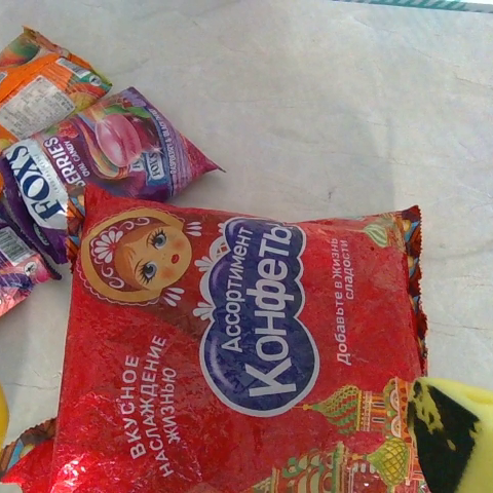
Q1. How far off is the partly cropped red packet at column 245, row 359 from the hand's fingertips? Use mm. A rough figure will do.
A1. 119 millimetres

